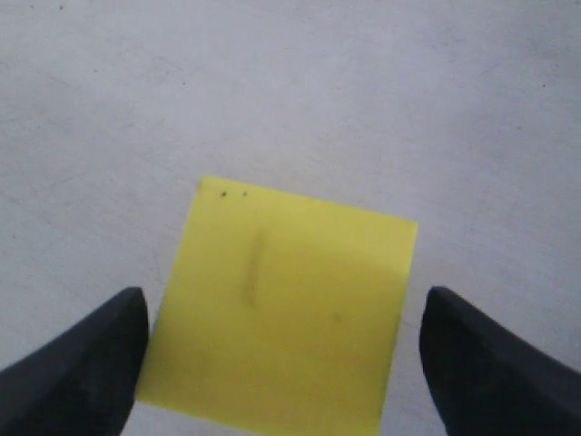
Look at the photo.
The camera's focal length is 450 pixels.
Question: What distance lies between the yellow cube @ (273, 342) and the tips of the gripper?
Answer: 0.5 inches.

